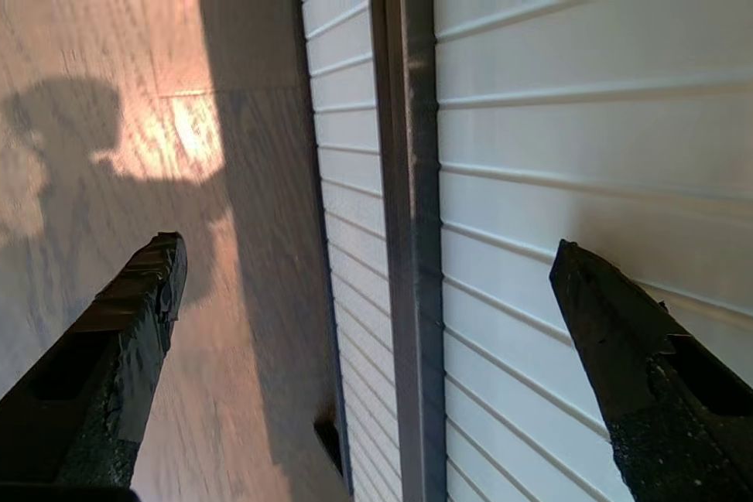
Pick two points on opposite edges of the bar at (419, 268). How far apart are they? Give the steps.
Actual size ~ 2.4 cm
Opposite edges: (388, 271), (441, 267)
Apparent size = sqrt((441 - 388)**2 + (271 - 267)**2) = 53 px
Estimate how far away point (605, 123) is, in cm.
11.4
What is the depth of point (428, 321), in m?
0.211
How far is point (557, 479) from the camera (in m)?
0.153
